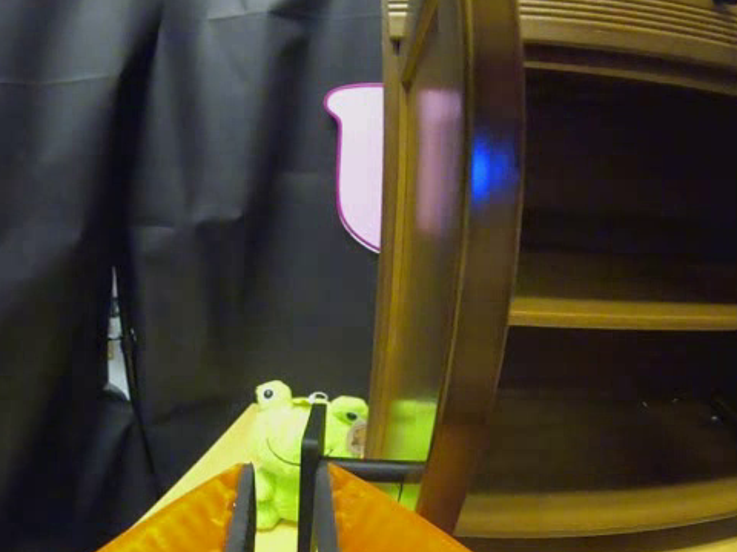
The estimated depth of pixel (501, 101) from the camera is 11.3 cm.
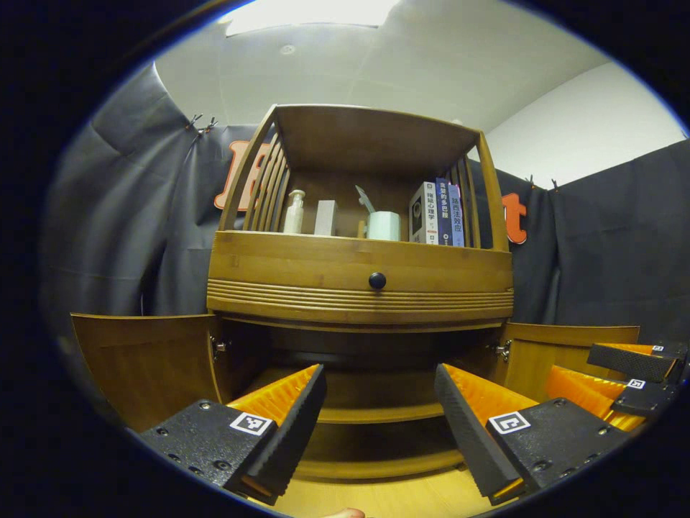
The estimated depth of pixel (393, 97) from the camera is 157.4 cm.
